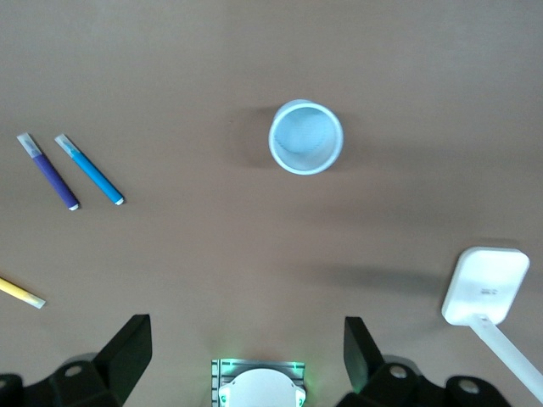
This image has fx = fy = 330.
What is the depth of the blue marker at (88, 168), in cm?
48.6
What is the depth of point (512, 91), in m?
0.480
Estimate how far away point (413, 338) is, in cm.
66.6
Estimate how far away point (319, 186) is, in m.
0.535
